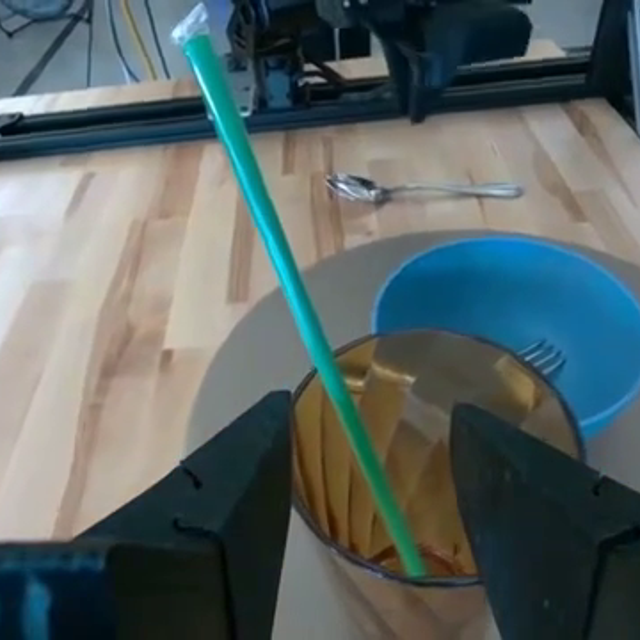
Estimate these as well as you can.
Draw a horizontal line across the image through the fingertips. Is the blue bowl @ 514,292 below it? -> No.
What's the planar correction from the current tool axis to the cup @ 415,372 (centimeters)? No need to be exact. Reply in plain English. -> The alignment correction needed for the cup @ 415,372 in the gripper frame is 2 cm right and 3 cm down.
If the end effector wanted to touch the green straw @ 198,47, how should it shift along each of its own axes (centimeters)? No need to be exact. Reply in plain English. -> In the end effector's own frame, reaching the green straw @ 198,47 takes a move of 4 cm left, 7 cm up and 6 cm forward.
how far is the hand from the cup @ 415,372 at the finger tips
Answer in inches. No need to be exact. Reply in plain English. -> The straight-line distance between the gripper tips and the cup @ 415,372 is 4 in.
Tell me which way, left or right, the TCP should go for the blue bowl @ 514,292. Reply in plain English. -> To line up with the blue bowl @ 514,292, the gripper must shift right.
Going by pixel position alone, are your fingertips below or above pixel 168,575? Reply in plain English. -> In the image, the fingertips are above pixel 168,575.
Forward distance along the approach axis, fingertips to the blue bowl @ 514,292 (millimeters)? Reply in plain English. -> To be level with the blue bowl @ 514,292, the gripper must still advance 270 mm.
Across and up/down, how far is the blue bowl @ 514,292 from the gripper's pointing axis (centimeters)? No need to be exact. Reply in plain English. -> The sideways and vertical offset from the gripper's axis to the blue bowl @ 514,292 is 12 cm right and 5 cm down.
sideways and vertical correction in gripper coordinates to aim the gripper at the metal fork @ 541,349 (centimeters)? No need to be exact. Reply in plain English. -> The sideways and vertical offset from the gripper's axis to the metal fork @ 541,349 is 13 cm right and 9 cm down.
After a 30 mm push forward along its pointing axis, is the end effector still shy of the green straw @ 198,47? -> Yes.
